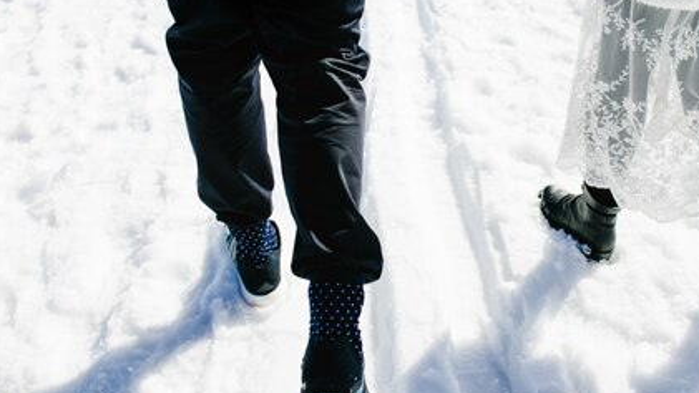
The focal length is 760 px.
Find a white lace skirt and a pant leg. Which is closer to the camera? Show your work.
White lace skirt: at (663, 100), depth ≈ 120.3 cm
Pant leg: at (316, 32), depth ≈ 103.0 cm
Depths: 103.0 < 120.3
Closer to the camera: pant leg
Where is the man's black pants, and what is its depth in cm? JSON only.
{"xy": [264, 9], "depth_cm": 101.5}
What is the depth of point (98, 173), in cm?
163.1
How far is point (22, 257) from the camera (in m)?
1.45
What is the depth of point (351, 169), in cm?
110.8
